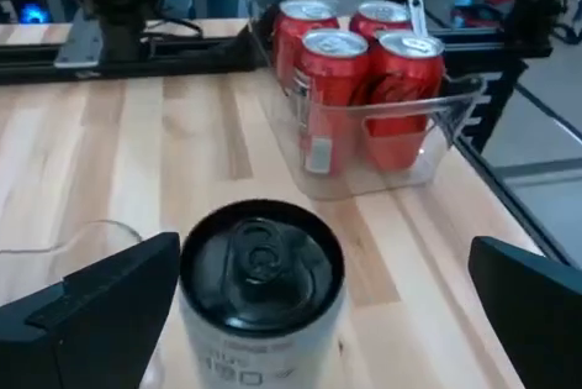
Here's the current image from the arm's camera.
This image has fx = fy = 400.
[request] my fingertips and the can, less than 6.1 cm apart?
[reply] yes
